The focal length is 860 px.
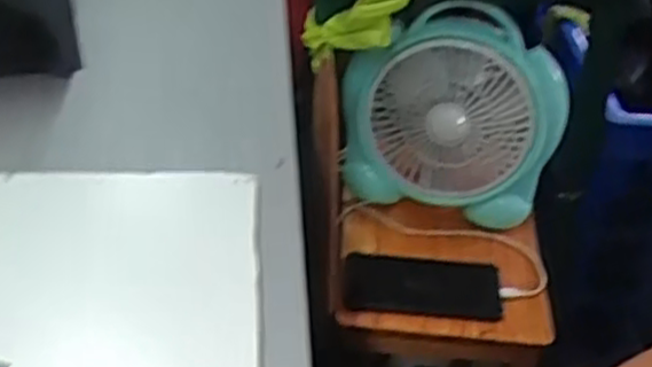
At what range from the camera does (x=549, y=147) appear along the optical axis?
957 mm

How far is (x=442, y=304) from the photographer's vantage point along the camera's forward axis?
3.025 feet

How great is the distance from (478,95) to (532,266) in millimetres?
197

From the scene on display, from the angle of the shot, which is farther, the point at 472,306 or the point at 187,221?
the point at 472,306

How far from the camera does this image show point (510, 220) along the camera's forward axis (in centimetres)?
98.4

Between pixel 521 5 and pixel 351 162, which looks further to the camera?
pixel 351 162

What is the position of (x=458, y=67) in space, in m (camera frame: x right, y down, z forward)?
(0.142, -0.124, 0.914)

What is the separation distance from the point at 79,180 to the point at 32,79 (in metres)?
0.144

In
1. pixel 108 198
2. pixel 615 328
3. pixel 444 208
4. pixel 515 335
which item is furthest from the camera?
pixel 615 328

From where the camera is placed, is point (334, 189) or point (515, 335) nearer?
point (515, 335)

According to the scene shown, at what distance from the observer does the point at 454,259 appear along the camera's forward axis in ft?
3.102

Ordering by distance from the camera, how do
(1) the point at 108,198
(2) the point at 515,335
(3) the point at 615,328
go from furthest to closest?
1. (3) the point at 615,328
2. (2) the point at 515,335
3. (1) the point at 108,198

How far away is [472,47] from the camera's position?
0.908 meters

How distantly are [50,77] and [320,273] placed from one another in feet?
1.264

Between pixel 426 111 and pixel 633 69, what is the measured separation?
462mm

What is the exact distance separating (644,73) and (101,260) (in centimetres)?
96.0

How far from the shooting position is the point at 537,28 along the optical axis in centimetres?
123.5

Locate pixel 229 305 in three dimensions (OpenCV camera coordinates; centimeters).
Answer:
(-7.0, 8.9, 63.3)

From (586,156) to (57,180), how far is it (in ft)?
2.226

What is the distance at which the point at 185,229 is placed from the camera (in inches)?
22.40

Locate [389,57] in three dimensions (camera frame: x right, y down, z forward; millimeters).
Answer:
(67, -134, 920)

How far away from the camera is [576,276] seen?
108.9cm

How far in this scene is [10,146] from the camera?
0.678 metres
